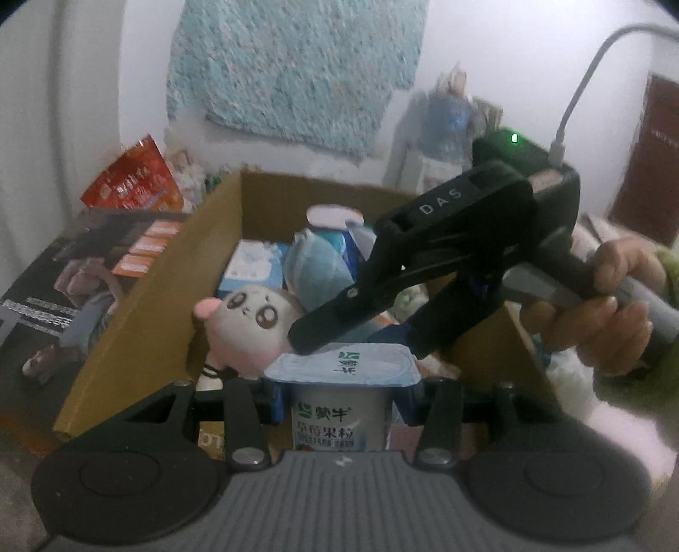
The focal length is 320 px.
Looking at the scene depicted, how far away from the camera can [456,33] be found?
1.337 metres

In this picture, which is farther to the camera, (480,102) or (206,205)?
(480,102)

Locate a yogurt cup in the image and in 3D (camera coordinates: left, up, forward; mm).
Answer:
[340,418], at (2, -50, 106)

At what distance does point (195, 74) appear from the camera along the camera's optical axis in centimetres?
141.1

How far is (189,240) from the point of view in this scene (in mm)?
246

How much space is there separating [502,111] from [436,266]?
6.692ft

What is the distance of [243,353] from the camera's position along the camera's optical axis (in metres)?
0.217

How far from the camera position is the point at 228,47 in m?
1.343

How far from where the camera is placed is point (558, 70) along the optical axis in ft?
4.752

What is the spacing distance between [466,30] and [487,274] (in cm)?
199.9

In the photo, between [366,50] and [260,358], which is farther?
[366,50]

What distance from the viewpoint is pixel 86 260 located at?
41.0 centimetres

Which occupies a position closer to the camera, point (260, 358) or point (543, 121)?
point (260, 358)

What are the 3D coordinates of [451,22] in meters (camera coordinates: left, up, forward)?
(-0.628, 1.514, 1.293)

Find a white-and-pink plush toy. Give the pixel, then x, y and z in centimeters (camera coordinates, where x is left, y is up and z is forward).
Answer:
[250,323], at (6.9, -3.1, 22.2)

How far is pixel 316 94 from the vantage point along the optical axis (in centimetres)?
158.8

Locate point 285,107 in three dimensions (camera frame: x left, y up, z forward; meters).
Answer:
(0.346, 1.017, 1.615)

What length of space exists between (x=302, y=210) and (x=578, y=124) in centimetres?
254.3

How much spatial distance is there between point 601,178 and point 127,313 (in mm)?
3198

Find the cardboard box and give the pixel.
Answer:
[127,314]
